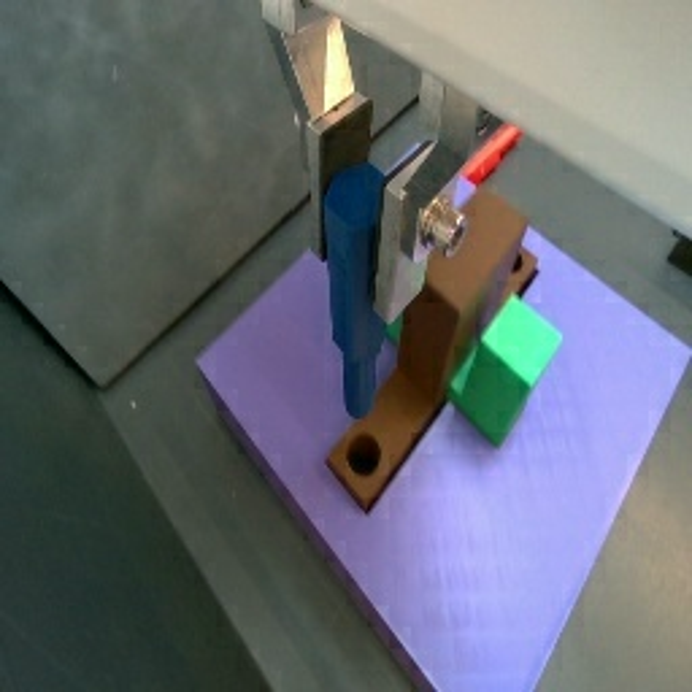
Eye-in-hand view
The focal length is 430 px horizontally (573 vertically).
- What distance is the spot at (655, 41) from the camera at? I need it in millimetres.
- Depth: 53 millimetres.
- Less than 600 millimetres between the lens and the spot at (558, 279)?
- Yes
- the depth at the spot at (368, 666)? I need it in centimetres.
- It's about 25 centimetres away.
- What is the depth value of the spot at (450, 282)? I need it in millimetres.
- 198 millimetres.
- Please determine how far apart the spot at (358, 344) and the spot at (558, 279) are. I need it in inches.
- Estimated: 8 inches.
